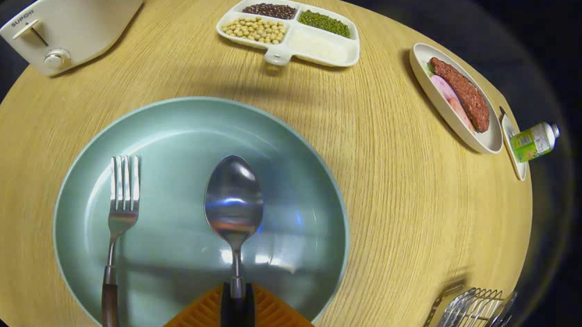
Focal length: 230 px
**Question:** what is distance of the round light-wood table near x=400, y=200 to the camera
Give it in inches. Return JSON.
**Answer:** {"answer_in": 7.5}

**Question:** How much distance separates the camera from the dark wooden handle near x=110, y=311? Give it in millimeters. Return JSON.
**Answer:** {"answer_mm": 79}

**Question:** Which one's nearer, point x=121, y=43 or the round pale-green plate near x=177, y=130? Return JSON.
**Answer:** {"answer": "round pale-green plate near x=177, y=130"}

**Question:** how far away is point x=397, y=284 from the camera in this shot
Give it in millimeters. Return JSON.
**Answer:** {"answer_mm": 167}

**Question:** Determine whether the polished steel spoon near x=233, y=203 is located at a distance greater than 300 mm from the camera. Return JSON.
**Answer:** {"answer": false}

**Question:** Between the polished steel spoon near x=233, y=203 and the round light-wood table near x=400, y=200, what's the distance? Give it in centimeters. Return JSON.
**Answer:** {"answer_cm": 14.8}

